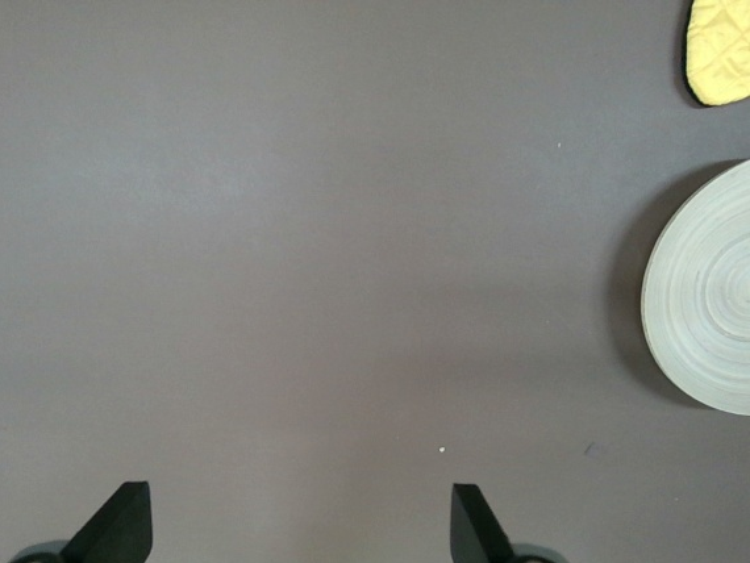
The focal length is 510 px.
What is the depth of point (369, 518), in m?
0.677
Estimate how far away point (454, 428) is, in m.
0.650
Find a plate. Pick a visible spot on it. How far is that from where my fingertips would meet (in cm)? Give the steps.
Where the fingertips would meet: at (301, 514), depth ≈ 16.4 cm
Plate: at (703, 309), depth ≈ 59.8 cm
Ahead = object depth - fingertip depth = 59.8 - 16.4 = 43.4 cm
Right of the fingertips ≈ 44.8 cm
Down from the fingertips ≈ -7.6 cm
Straight-line distance = sqrt(ahead^2 + right^2 + down^2) = sqrt(43.4^2 + 44.8^2 + (-7.6)^2) = 62.8 cm
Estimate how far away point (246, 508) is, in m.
0.679
